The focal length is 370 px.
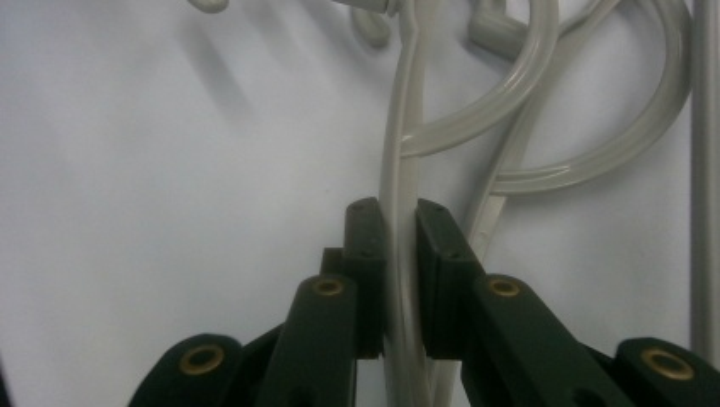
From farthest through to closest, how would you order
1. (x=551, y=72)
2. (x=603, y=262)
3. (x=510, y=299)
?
1. (x=551, y=72)
2. (x=603, y=262)
3. (x=510, y=299)

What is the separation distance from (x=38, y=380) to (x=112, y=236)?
0.169ft

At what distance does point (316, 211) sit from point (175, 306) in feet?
0.194

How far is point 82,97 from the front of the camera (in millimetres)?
157

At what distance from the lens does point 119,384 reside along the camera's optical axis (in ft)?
0.398

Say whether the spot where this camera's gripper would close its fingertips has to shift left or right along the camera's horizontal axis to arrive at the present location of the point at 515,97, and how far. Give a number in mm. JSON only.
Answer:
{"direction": "right", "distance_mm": 33}

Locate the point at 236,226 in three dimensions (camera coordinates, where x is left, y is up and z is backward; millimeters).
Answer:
(45, -9, -136)

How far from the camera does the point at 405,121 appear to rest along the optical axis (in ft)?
0.323

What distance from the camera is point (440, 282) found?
7.3 centimetres

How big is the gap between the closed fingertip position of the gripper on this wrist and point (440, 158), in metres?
0.043

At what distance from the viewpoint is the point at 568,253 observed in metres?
0.128

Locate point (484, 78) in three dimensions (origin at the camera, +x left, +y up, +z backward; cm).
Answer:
(-5.1, 5.1, -15.1)

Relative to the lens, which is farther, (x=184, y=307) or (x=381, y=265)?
(x=184, y=307)

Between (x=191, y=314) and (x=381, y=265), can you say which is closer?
(x=381, y=265)

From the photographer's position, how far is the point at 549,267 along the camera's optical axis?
12.7 centimetres

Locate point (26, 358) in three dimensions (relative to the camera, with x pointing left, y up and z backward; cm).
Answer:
(11.4, -5.3, -12.6)

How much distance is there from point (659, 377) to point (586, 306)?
0.079m

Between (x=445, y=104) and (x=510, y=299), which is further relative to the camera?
(x=445, y=104)

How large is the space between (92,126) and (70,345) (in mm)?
86

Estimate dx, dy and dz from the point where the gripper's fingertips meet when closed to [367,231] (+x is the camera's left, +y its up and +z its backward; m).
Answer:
(0.007, 0.000, 0.027)

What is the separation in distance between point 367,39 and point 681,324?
154 mm

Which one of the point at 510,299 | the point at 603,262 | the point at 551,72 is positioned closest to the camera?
the point at 510,299

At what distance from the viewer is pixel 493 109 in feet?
0.322

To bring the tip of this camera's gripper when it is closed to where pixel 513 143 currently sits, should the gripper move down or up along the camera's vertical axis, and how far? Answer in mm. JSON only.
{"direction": "up", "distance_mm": 29}

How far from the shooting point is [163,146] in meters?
0.148

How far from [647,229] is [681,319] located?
30mm

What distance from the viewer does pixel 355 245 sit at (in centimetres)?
7.9
